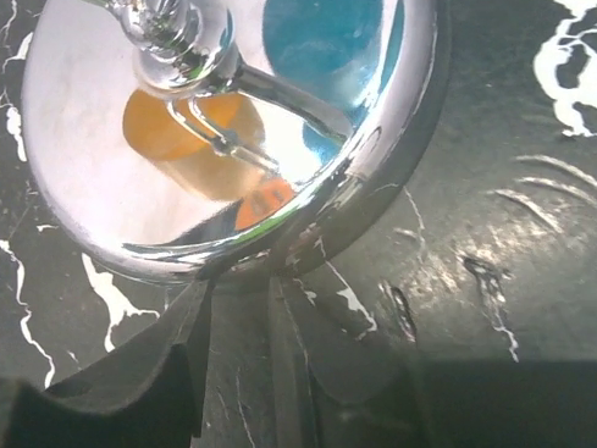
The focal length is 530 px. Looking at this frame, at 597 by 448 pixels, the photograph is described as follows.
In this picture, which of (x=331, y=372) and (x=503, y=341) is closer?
(x=331, y=372)

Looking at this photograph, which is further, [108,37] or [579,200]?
[108,37]

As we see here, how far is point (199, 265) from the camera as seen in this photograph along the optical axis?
14.5 cm

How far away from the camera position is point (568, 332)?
13.0cm

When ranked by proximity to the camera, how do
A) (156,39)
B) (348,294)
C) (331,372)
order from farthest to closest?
(348,294), (156,39), (331,372)

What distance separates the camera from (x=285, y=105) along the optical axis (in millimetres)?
139

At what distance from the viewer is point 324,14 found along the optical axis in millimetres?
140

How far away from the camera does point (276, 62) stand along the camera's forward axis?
0.141 m

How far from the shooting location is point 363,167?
137mm

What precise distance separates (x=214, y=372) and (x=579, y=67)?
129 millimetres

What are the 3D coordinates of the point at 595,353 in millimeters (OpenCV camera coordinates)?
(67, 30, 127)

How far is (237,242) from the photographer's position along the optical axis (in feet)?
0.461

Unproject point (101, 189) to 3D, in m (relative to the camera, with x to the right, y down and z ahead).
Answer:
(-0.061, -0.011, 0.158)

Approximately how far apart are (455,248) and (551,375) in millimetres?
108

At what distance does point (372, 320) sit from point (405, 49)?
0.071 metres

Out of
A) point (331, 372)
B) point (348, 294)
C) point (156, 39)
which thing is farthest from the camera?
point (348, 294)

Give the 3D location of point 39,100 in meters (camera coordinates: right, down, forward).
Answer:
(-0.089, -0.042, 0.173)

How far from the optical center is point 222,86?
5.58 inches

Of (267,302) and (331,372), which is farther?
(267,302)

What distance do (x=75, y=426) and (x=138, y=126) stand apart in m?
0.121

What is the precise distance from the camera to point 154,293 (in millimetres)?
170

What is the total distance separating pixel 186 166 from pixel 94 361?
0.075 metres

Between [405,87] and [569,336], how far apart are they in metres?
0.071
